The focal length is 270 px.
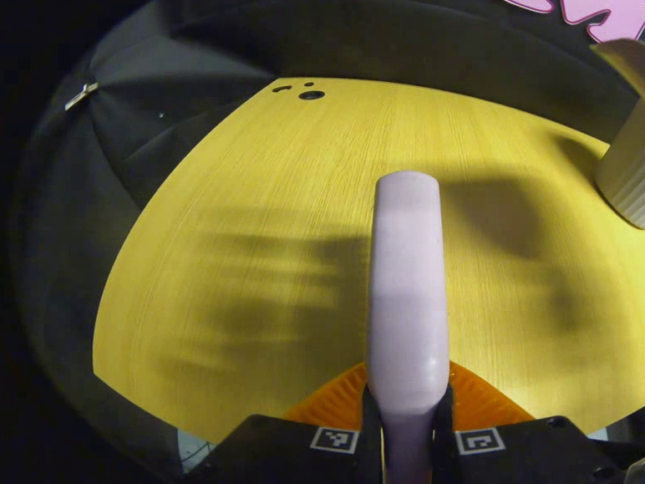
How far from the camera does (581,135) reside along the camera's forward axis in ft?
1.255

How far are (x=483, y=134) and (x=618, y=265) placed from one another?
0.342 meters

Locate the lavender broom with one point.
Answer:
(406,287)

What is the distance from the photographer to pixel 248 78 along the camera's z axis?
1.794 feet

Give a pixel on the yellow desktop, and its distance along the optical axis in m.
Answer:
(246, 270), 0.267 m

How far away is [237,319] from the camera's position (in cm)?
23.8

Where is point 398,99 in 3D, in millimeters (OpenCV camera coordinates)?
(131, -328, 454)

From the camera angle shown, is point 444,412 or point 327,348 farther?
point 327,348

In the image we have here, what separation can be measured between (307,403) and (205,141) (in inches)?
18.88

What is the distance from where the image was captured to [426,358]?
98 mm

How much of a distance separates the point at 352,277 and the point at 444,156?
247mm

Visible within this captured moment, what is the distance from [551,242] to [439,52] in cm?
48.8

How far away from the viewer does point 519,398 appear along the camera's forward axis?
151 millimetres

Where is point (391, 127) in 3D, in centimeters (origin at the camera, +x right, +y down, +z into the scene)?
(10.1, -21.4, 39.1)

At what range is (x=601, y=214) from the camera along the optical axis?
24.6cm

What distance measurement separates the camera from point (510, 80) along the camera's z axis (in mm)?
376

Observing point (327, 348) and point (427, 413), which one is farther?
point (327, 348)

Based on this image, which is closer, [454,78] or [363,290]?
[363,290]

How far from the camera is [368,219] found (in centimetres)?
28.6
